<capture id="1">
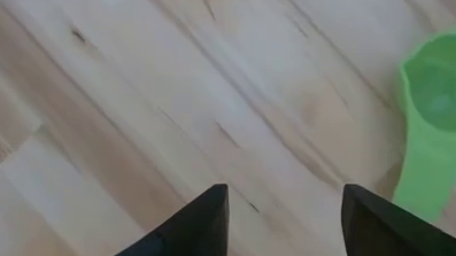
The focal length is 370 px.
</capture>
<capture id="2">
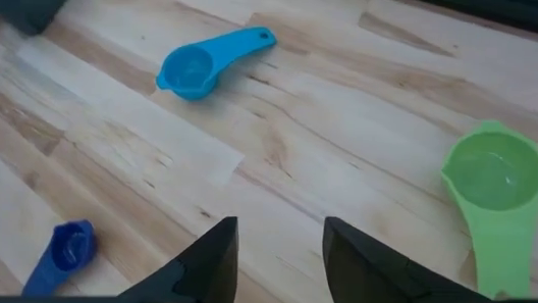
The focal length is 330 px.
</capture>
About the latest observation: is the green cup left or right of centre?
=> right
